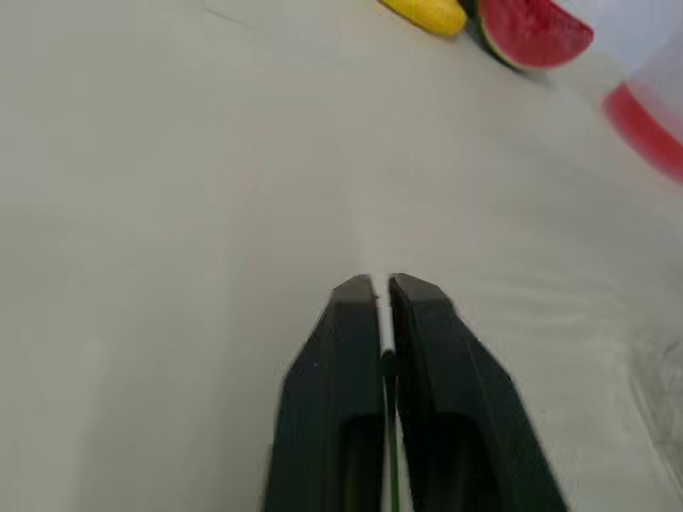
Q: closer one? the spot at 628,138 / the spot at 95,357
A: the spot at 95,357
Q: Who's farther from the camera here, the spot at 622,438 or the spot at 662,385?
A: the spot at 662,385
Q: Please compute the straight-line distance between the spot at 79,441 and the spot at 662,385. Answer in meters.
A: about 0.266 m
